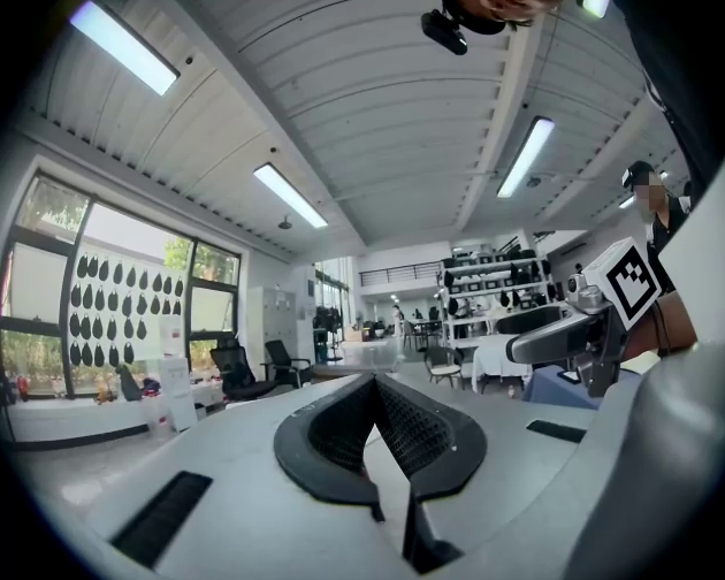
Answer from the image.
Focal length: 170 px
* **camera range to pixel [292, 322]:** 3.33 m
* **distance camera to pixel [292, 275]:** 4.22 m
* **pixel [368, 146] vs pixel [259, 246] nearer:** pixel [368, 146]
* **far object pixel [489, 235] vs pixel [302, 306]:** pixel [302, 306]
